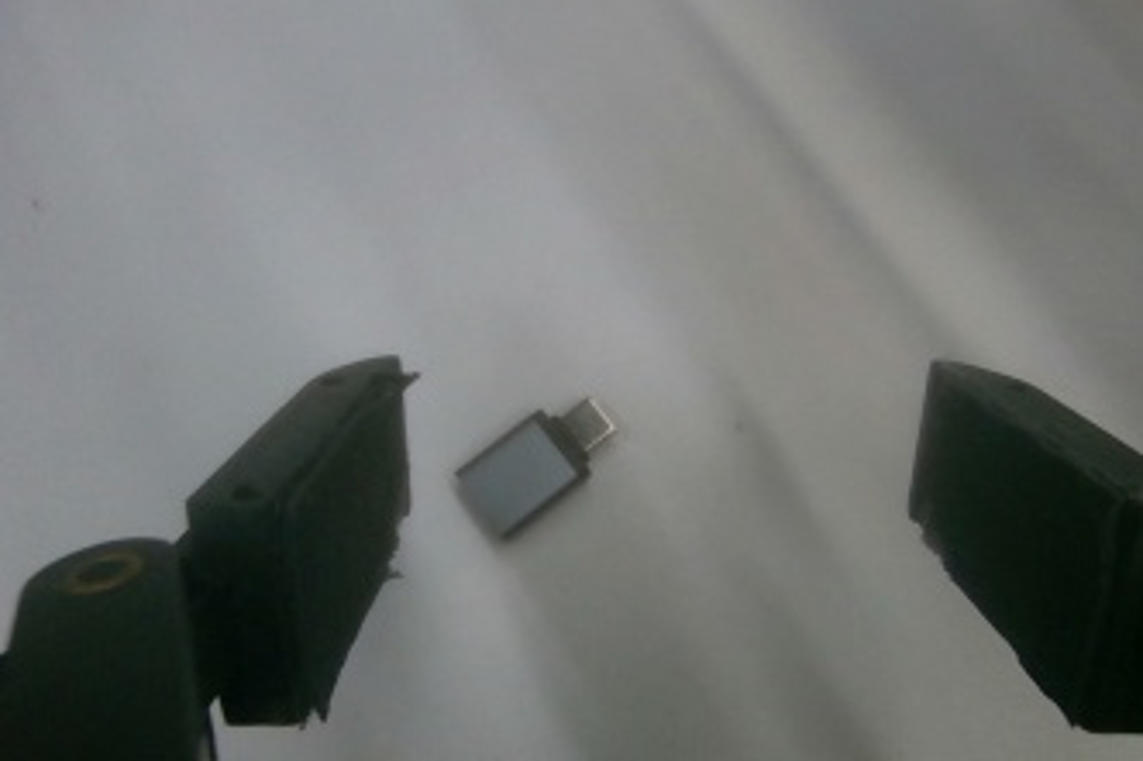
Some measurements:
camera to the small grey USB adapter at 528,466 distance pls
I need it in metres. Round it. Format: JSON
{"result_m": 0.13}
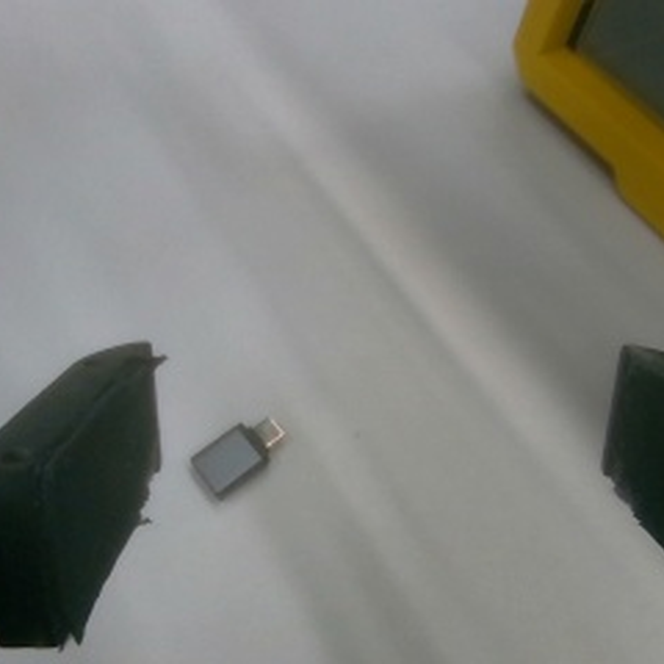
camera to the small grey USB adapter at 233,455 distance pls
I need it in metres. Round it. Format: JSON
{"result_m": 0.17}
